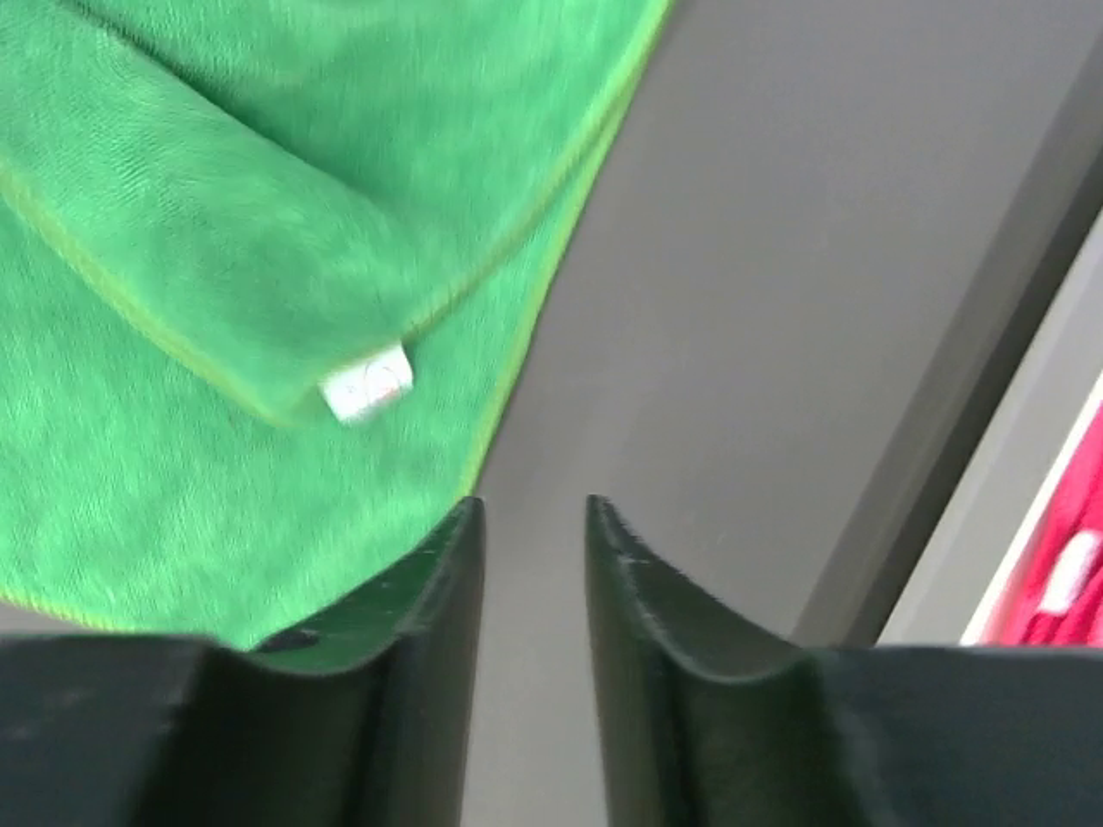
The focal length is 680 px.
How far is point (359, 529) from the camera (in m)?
0.217
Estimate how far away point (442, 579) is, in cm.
9.5
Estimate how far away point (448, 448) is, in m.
0.216
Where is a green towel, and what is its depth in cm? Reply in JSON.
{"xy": [259, 193], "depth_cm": 20.1}
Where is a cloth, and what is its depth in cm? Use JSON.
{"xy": [1059, 602], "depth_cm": 20.1}
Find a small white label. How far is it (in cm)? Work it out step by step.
Location: (376, 379)
Edge pixels: (329, 405), (409, 365)
Apparent size = sqrt((409 - 329)**2 + (405 - 365)**2) = 89 px
Real size ~ 2.8 cm
Depth = focal length * real size / apparent size = 680 * 2.8 / 89 = 21.4 cm
